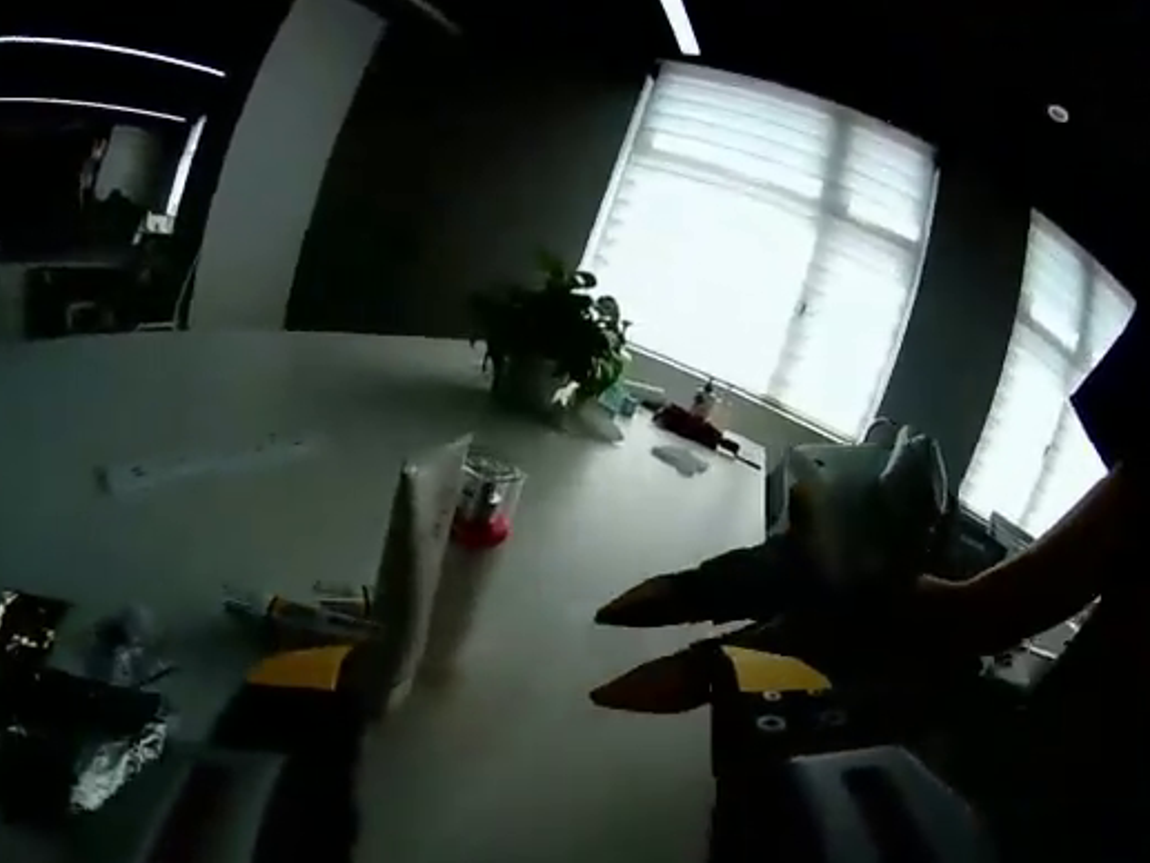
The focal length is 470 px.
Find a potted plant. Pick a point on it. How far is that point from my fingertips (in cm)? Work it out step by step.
Where the fingertips would meet: pixel (530, 623), depth ≈ 12.4 cm
Potted plant: pixel (548, 332), depth ≈ 98.0 cm
Forward = object depth - fingertip depth = 98.0 - 12.4 = 85.6 cm
Right of the fingertips ≈ 2.0 cm
Down from the fingertips ≈ -28.5 cm
Distance = sqrt(forward^2 + right^2 + down^2) = sqrt(85.6^2 + 2.0^2 + (-28.5)^2) = 90.2 cm
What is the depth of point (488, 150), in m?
2.540
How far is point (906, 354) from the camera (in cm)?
177.9
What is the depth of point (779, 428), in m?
2.120
